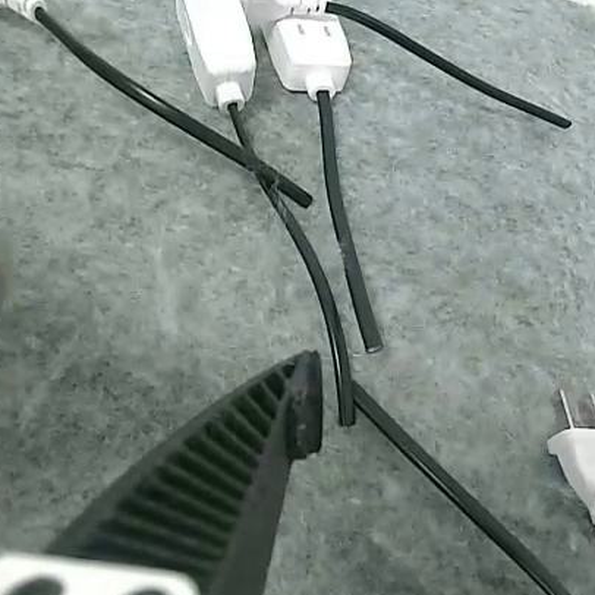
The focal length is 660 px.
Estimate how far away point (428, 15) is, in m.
0.317
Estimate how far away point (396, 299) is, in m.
0.221
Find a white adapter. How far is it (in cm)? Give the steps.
Position in the image: (210, 12)
Edges: (186, 42), (248, 24)
Apparent span = √((248 − 186)² + (42 − 24)²) = 65 px
Actual span ≈ 2.4 cm
Distance from the camera = focal length × actual span ÷ apparent span = 660 × 2.4 ÷ 65 = 24.4 cm
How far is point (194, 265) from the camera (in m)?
0.207
